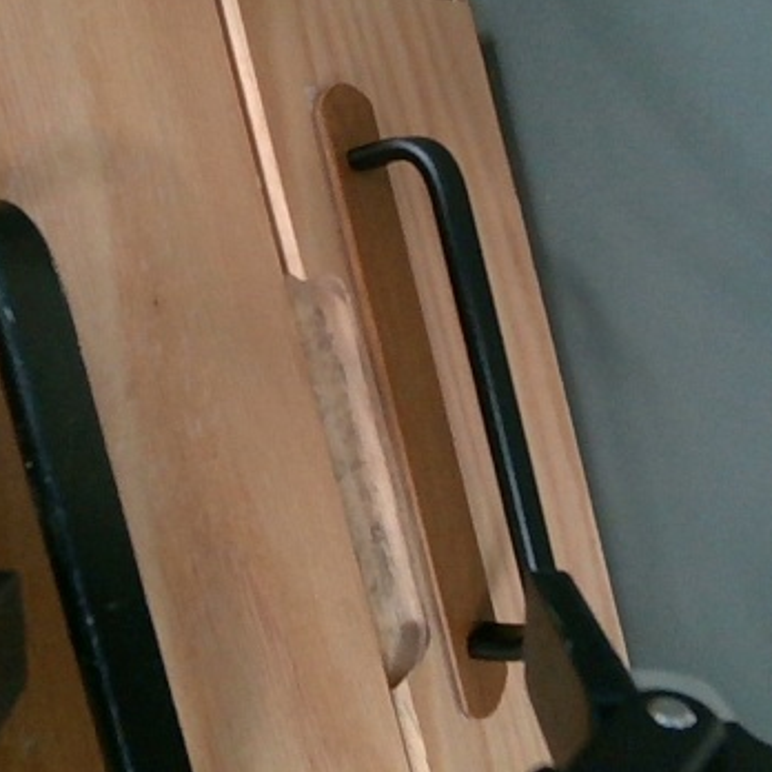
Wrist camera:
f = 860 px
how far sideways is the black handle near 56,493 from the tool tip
Left by 1.1 in.

